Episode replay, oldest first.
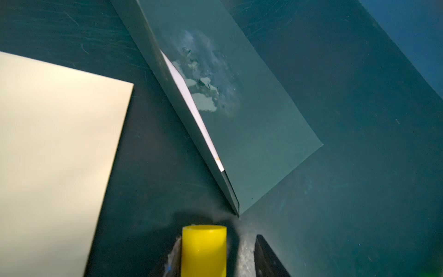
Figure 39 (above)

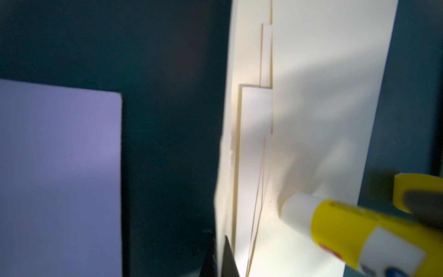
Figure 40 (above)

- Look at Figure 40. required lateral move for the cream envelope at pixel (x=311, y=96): Right
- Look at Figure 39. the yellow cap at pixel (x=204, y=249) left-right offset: Left 8 mm
